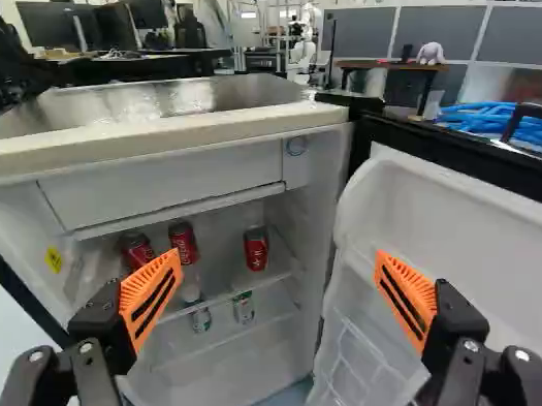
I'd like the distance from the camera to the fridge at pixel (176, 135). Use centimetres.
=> 25.4 cm.
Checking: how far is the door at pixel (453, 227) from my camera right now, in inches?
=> 10.4 in.
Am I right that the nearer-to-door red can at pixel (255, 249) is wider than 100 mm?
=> No.
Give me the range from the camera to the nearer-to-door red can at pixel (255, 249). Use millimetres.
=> 561 mm.
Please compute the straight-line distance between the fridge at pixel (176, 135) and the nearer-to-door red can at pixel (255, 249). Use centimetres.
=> 35.9 cm.
